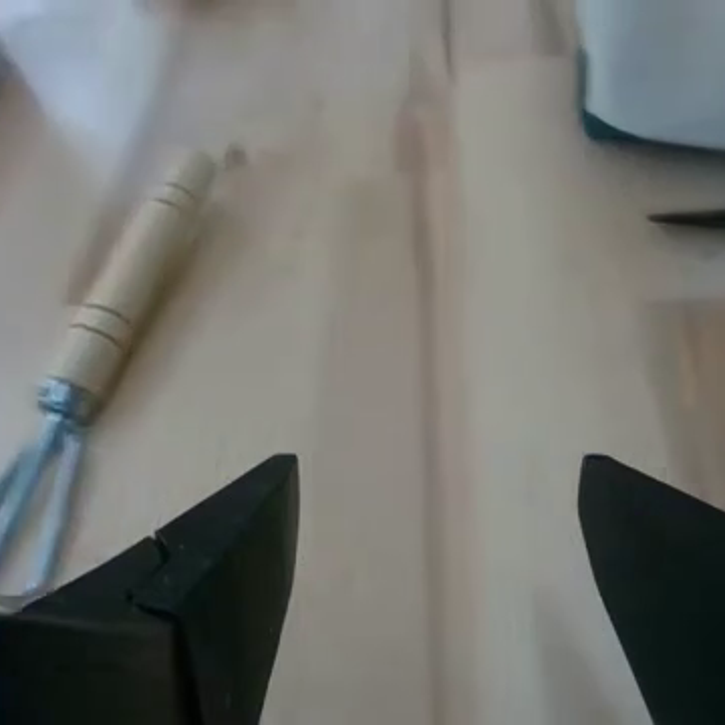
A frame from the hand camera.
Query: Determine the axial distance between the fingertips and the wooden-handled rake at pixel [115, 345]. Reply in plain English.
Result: The forward offset of the wooden-handled rake at pixel [115, 345] from the gripper's fingertips along the approach axis is 0.081 m.
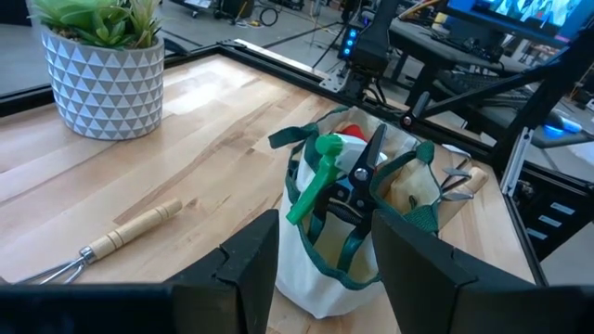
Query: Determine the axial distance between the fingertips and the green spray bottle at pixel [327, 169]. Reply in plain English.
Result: The forward offset of the green spray bottle at pixel [327, 169] from the gripper's fingertips along the approach axis is 0.110 m.
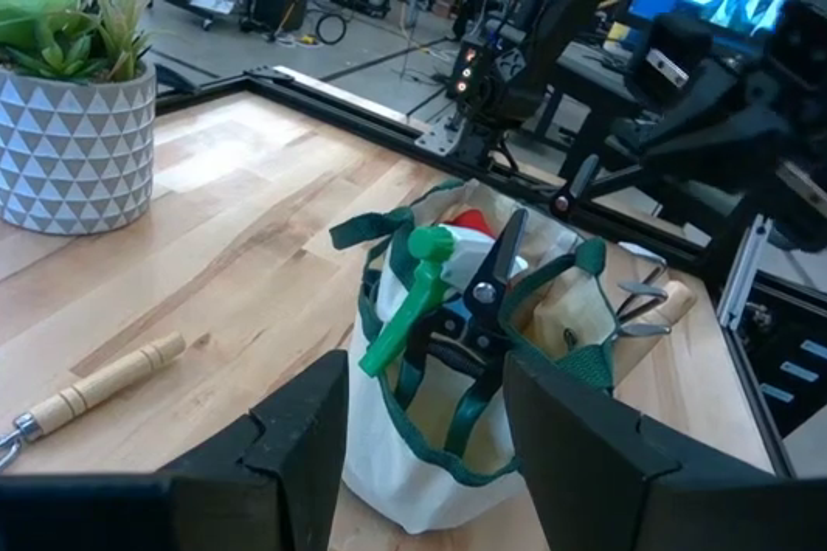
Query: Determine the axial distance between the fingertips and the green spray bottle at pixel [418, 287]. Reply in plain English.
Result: The forward offset of the green spray bottle at pixel [418, 287] from the gripper's fingertips along the approach axis is 0.112 m.
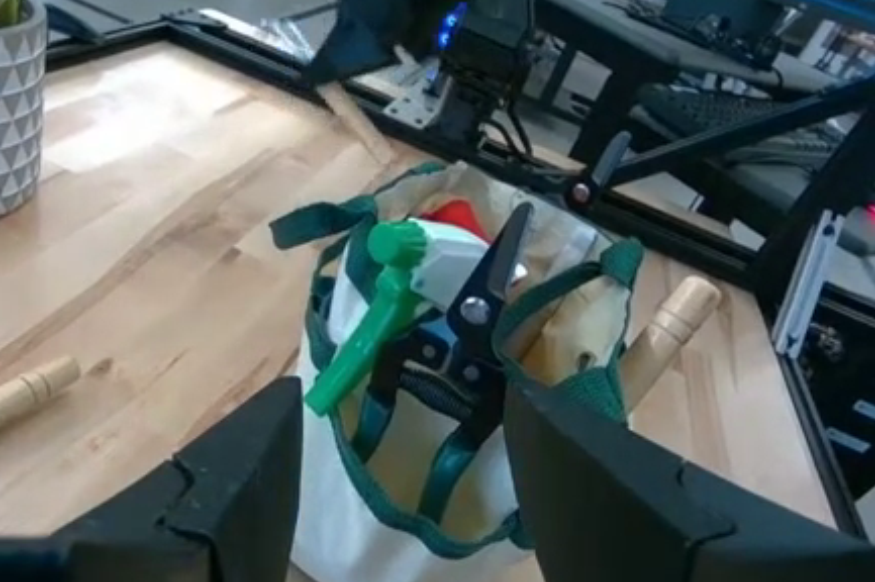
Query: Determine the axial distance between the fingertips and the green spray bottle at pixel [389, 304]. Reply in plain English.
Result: The forward offset of the green spray bottle at pixel [389, 304] from the gripper's fingertips along the approach axis is 0.110 m.
